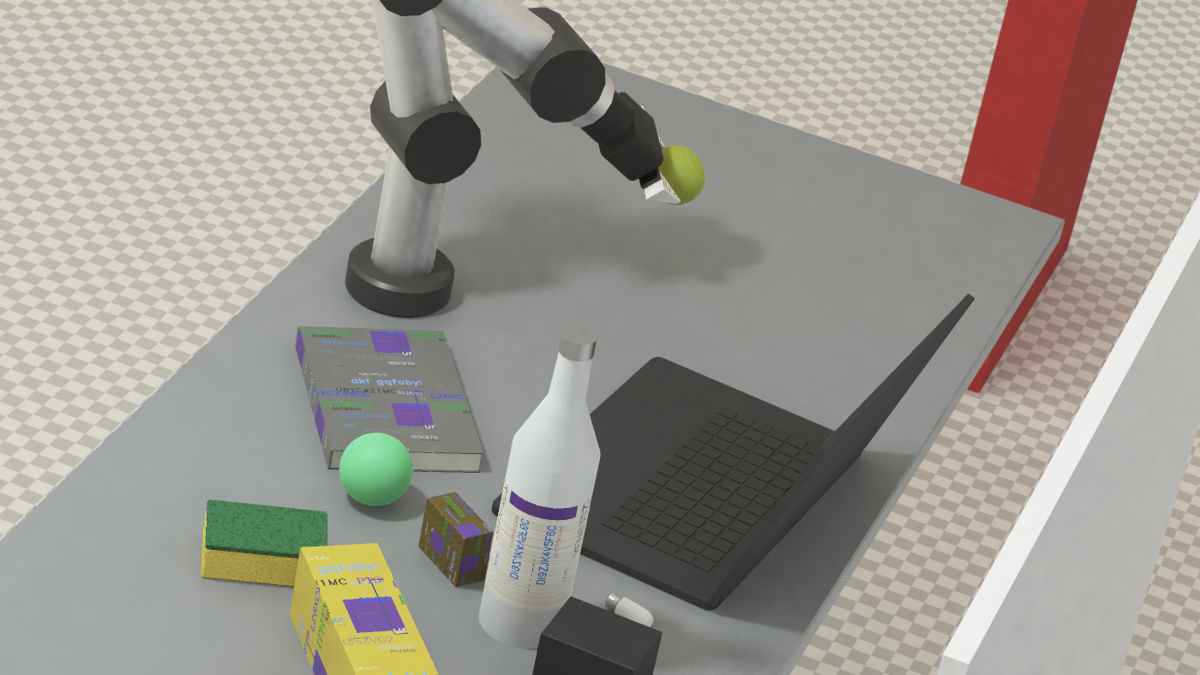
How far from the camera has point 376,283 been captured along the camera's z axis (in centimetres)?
350.3

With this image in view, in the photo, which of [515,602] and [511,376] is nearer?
[515,602]

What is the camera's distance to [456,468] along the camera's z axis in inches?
130.07

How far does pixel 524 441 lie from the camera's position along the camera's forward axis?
3005 mm

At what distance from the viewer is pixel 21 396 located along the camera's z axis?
454.5cm

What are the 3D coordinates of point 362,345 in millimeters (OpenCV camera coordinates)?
(-229, 8, 3421)

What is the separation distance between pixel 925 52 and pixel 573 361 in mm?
2997

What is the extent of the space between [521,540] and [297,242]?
2.01m

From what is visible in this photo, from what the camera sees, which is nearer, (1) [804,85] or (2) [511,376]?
(2) [511,376]

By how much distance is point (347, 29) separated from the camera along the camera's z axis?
5573 millimetres

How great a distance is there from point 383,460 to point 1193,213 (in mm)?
765

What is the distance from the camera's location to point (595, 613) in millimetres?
3018

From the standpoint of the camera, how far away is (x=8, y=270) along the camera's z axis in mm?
4796

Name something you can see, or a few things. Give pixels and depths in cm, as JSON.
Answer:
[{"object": "sponge", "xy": [258, 540], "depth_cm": 309.2}, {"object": "box", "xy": [455, 539], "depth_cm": 313.4}]

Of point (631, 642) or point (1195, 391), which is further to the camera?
point (1195, 391)

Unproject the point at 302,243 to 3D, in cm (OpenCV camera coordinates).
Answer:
(-41.9, -13.2, 499.1)

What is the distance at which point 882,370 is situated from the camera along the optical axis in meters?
3.60

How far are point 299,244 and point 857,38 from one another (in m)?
1.27
